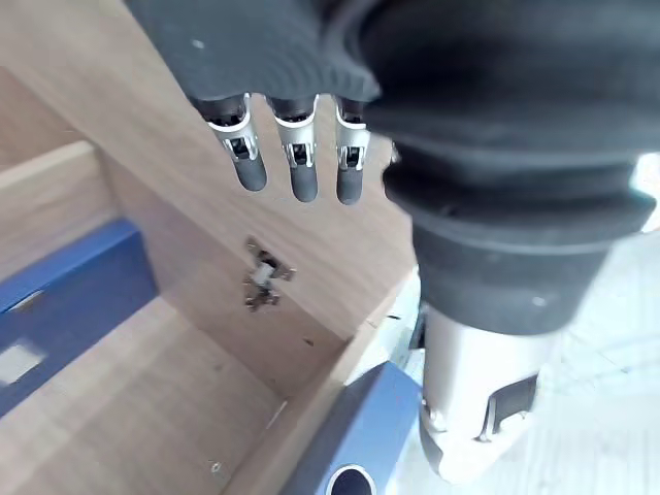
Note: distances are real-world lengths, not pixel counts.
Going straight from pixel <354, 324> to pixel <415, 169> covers 27cm.
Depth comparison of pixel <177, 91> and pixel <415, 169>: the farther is pixel <177, 91>.
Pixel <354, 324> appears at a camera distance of 32cm.
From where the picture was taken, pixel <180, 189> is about 34cm away.
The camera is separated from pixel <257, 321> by 43cm.
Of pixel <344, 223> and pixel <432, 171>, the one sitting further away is pixel <344, 223>.
